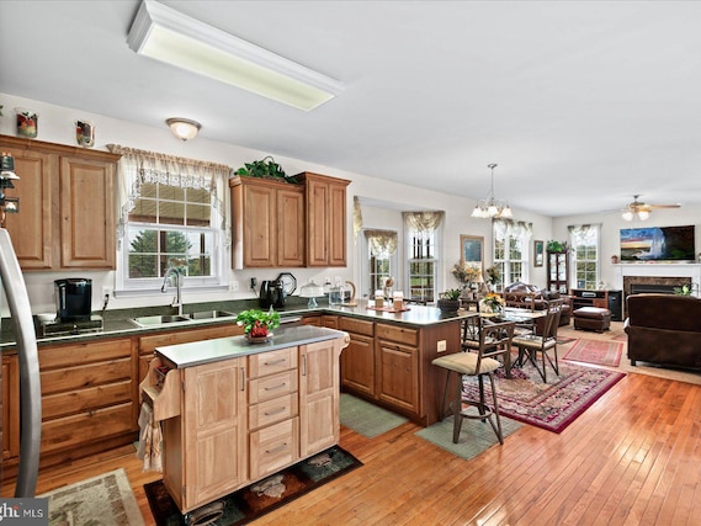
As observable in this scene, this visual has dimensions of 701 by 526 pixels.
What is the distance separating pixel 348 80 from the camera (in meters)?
2.57

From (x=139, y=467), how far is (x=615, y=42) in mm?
4094

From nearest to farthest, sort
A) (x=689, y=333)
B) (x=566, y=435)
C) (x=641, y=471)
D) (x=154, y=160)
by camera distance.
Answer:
1. (x=641, y=471)
2. (x=566, y=435)
3. (x=154, y=160)
4. (x=689, y=333)

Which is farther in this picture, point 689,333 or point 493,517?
point 689,333

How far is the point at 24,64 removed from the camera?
2.42m

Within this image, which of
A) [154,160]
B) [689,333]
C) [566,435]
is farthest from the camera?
[689,333]

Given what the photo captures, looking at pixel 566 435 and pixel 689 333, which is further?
pixel 689 333

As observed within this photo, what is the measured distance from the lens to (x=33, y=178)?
9.00 feet

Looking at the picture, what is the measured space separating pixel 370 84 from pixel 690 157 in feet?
14.2

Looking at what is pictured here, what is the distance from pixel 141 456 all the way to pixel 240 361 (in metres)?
0.72

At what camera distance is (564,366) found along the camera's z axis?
188 inches

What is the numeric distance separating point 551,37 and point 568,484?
2744 mm

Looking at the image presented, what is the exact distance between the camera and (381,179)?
5530 mm

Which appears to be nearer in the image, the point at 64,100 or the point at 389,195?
the point at 64,100

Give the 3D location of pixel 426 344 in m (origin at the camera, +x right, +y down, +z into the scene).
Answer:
(0.66, 0.70, 3.12)

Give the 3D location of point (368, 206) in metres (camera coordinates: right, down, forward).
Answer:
(0.32, -0.98, 6.24)

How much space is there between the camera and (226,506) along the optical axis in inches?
83.3

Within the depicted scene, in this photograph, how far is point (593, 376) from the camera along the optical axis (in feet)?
14.3

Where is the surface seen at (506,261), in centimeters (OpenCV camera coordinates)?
(363, -3, 829)

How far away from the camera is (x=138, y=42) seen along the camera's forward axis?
207 centimetres

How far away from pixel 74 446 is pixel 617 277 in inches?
418

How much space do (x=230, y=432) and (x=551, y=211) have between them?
894 centimetres

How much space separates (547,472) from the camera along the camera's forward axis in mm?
2426
